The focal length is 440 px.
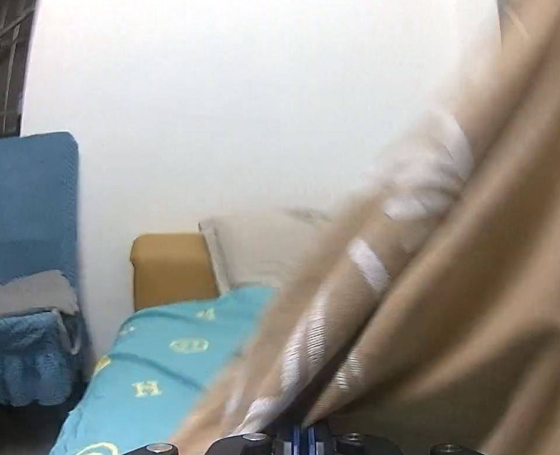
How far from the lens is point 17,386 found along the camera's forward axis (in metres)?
0.895

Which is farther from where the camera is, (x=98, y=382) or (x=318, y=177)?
(x=318, y=177)

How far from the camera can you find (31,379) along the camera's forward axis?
0.907 metres

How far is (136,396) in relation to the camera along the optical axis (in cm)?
54.8

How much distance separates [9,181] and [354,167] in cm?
114.7

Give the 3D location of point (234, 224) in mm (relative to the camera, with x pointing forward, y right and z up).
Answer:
(1229, -127, 9)

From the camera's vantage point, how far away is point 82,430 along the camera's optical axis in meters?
0.449

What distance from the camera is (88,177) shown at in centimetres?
132.1

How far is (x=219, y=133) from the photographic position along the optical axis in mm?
1378

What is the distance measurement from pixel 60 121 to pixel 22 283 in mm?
542

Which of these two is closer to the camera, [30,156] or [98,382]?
[98,382]

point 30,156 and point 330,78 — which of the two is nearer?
point 30,156

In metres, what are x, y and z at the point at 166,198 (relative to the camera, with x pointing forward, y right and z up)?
(1.354, -0.357, 0.099)

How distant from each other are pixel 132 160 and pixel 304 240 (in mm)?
609

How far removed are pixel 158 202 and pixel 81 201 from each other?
10.28 inches

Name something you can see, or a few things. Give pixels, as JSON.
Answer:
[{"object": "tan garment", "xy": [504, 278]}]

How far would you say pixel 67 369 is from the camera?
98.6 cm

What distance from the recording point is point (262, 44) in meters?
1.392
